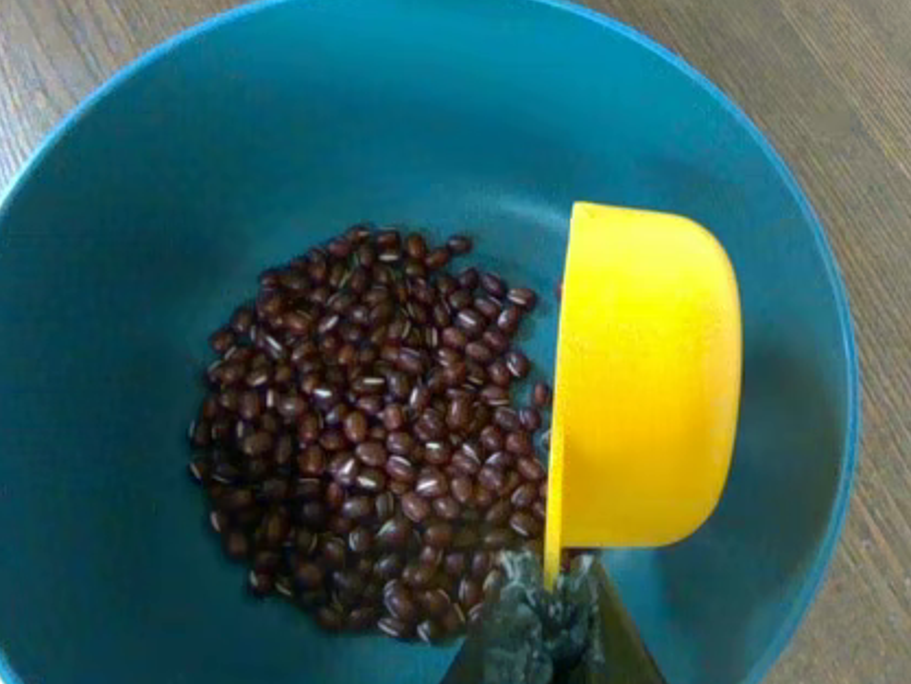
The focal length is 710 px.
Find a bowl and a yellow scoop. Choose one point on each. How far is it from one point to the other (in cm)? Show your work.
Bowl: at (442, 105), depth ≈ 18.7 cm
Yellow scoop: at (649, 298), depth ≈ 10.7 cm
Gap in the image plane ≈ 7.1 cm
Depth gap = 18.7 - 10.7 = 8.0 cm
Distance = √(gap in the image plane² + depth gap²) = √(7.1² + 8.0²) = 10.7 cm
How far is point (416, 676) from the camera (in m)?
0.16
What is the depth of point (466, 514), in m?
0.18
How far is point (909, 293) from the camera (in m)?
0.26
